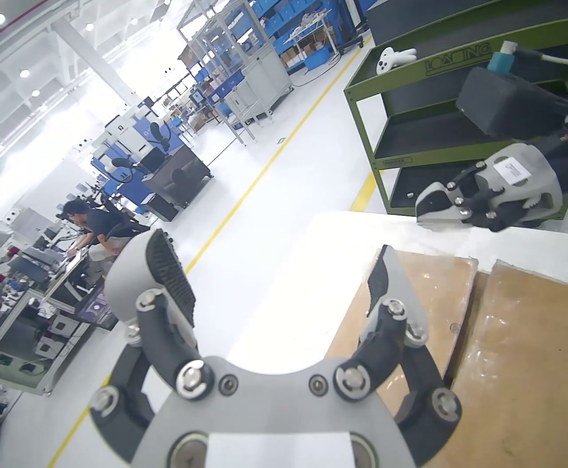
More than 2.8 ft between the camera and the spot at (x=289, y=189)?
a. No b. Yes
b. Yes
i need the depth for the spot at (x=86, y=72)
a. 15.6 ft b. 30.5 ft
a. 15.6 ft
In this image, which is closer: the spot at (x=162, y=128) or the spot at (x=388, y=269)?
a. the spot at (x=388, y=269) b. the spot at (x=162, y=128)
a. the spot at (x=388, y=269)
